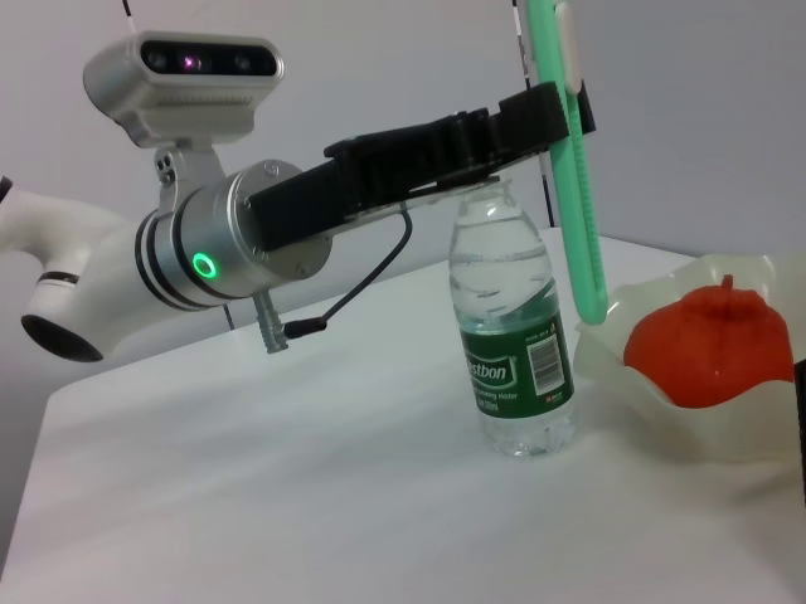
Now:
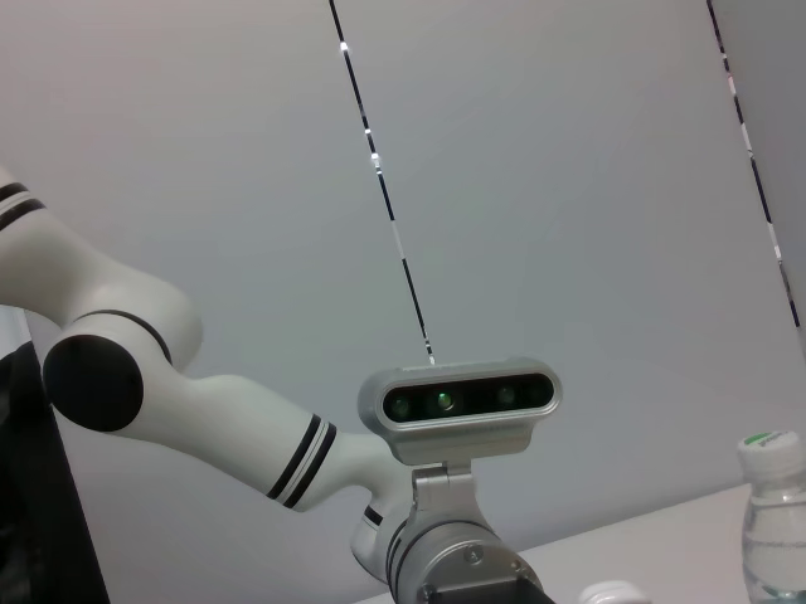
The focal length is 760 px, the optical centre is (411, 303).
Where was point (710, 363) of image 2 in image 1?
hidden
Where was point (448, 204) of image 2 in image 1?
out of view
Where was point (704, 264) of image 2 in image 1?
[448, 33]
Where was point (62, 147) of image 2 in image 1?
out of view
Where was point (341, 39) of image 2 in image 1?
out of view
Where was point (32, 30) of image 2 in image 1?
out of view
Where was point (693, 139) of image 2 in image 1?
out of view
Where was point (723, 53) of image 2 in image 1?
out of view
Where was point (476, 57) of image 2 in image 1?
out of view
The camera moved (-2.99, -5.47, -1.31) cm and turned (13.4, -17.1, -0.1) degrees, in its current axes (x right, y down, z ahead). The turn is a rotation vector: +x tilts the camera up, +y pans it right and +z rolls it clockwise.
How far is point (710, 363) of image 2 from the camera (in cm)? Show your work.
Match in image 1: hidden, so can't triangulate
Estimated depth ≈ 85.6 cm
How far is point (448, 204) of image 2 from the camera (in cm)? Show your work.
Match in image 1: out of view, so can't triangulate
Estimated depth ≈ 82.7 cm
